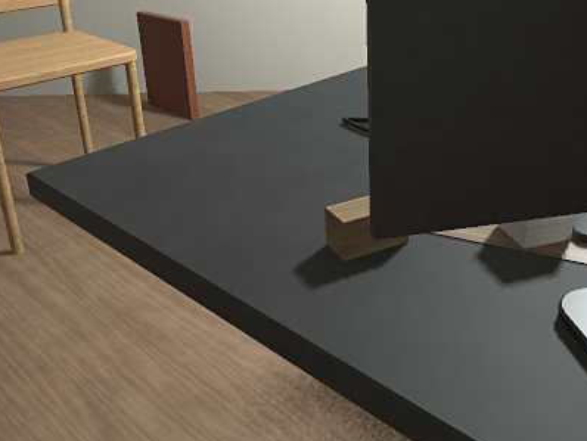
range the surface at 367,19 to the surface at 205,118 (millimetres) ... 616
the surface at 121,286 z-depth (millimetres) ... 1735
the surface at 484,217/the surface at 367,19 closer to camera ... surface at 367,19
